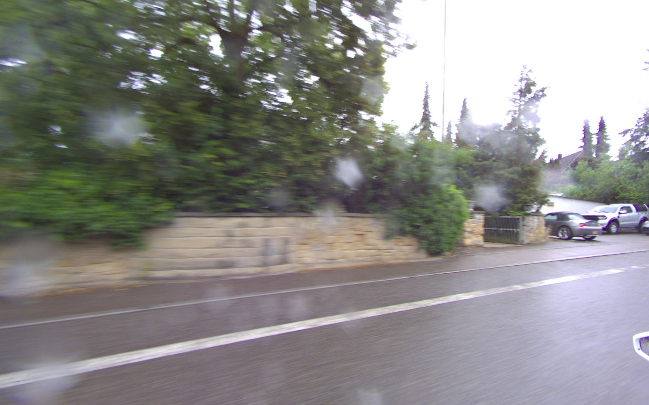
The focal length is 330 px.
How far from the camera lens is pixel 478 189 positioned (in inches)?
735

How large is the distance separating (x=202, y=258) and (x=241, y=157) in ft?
6.27

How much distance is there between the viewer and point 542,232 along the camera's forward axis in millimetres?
14923

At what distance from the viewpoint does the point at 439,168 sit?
27.6 feet

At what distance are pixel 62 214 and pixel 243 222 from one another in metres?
2.69

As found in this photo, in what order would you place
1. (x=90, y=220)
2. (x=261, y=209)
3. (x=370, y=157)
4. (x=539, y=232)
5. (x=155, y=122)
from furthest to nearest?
(x=539, y=232), (x=370, y=157), (x=261, y=209), (x=155, y=122), (x=90, y=220)

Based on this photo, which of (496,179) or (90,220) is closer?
(90,220)

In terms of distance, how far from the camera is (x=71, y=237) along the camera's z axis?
17.0ft

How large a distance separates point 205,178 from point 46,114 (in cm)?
254

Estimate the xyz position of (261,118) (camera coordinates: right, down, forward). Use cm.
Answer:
(-130, -165, 663)

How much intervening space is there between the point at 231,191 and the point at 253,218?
652 mm

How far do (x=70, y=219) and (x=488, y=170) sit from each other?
17026 mm

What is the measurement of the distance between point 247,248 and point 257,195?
1.04 meters

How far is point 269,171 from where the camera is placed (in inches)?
255

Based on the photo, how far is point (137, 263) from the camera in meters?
5.68

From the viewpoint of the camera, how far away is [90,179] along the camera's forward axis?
536cm

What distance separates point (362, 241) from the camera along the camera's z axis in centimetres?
800

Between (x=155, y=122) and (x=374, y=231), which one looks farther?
(x=374, y=231)

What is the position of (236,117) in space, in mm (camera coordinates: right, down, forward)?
(-1645, -1525, 6057)

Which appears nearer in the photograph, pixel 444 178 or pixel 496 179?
pixel 444 178

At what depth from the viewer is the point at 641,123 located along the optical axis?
2578 cm

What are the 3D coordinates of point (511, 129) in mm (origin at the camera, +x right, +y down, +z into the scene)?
(8302, -3286, 15005)

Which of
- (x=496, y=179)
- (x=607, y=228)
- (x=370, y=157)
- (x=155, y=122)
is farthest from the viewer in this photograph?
(x=607, y=228)
